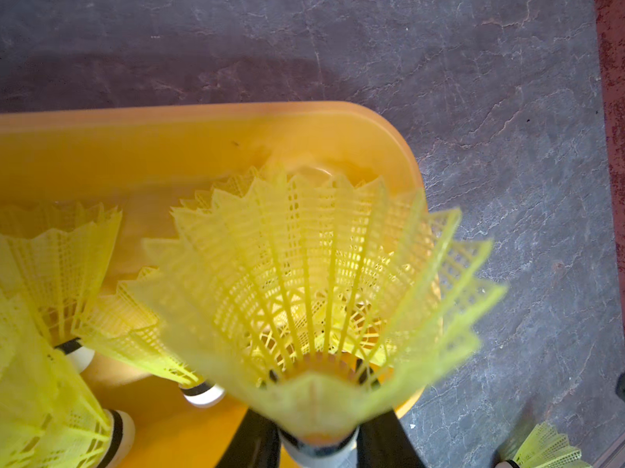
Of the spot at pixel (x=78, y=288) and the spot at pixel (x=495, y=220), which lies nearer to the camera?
spot at pixel (x=78, y=288)
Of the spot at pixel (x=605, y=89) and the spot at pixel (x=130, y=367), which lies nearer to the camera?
spot at pixel (x=130, y=367)
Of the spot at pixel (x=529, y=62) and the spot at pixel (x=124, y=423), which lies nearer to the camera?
spot at pixel (x=124, y=423)
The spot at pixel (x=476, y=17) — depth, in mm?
258
